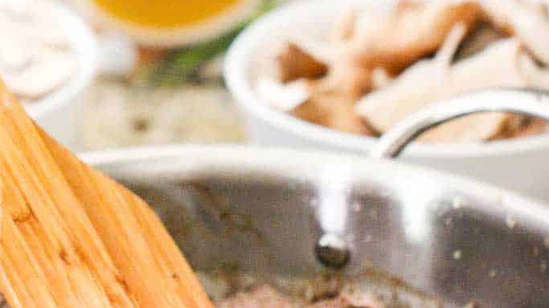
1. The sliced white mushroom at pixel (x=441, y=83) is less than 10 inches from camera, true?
no
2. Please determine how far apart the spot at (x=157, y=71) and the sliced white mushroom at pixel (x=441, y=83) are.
8.1 inches
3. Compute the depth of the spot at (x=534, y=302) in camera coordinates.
29.3 inches
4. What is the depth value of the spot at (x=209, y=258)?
31.0 inches
